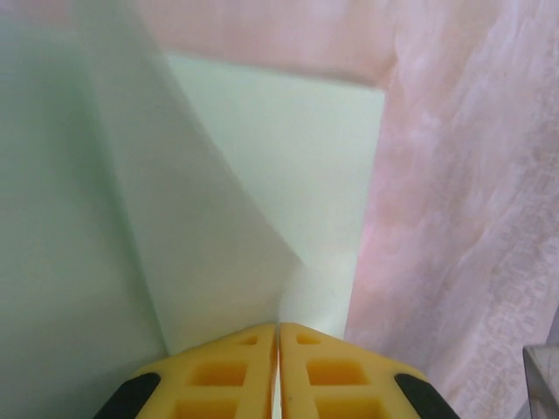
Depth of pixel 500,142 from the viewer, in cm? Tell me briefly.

It's roughly 16.0 cm from the lens.

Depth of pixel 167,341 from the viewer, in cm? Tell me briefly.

It's roughly 7.3 cm from the lens.

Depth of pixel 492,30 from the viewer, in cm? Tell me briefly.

It's roughly 12.7 cm from the lens.

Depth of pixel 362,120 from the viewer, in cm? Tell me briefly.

It's roughly 9.4 cm from the lens.

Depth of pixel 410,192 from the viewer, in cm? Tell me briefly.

It's roughly 12.0 cm from the lens.

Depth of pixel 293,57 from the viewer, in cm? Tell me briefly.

It's roughly 7.4 cm from the lens.

